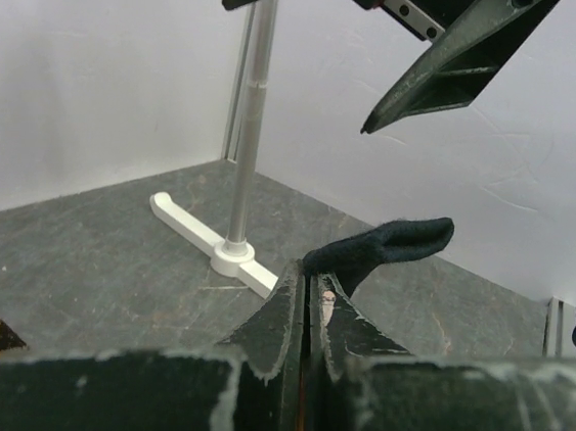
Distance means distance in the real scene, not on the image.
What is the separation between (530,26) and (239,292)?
1.509 ft

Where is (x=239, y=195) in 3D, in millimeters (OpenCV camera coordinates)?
(-60, -25, 568)

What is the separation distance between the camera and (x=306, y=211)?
849 mm

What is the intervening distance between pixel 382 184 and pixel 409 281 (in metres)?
0.23

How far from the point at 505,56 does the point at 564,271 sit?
659 mm

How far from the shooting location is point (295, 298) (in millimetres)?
106

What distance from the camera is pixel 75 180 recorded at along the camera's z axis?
73.0cm

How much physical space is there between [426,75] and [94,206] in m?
0.62

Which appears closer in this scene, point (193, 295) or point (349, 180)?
point (193, 295)

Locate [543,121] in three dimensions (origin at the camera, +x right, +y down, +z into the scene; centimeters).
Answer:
(41.7, -15.4, 69.1)

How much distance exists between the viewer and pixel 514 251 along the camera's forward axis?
76.3cm

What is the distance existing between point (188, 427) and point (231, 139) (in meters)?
1.01

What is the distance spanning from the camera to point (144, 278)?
0.56 metres

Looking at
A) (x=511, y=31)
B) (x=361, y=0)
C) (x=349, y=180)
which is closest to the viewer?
(x=511, y=31)

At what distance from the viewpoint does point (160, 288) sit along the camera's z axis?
0.55m

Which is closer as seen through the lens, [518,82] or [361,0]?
[361,0]

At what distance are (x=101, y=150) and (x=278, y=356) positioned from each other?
0.76 metres

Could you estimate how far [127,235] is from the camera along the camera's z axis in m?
0.64

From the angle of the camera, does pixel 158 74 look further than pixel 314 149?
No

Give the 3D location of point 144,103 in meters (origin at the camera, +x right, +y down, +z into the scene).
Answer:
(-0.250, -0.197, 0.791)

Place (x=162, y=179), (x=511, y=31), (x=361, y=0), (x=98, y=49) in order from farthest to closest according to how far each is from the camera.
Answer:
(x=162, y=179) → (x=98, y=49) → (x=361, y=0) → (x=511, y=31)

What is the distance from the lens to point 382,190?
34.06 inches

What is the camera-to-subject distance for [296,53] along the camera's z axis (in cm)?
89.5
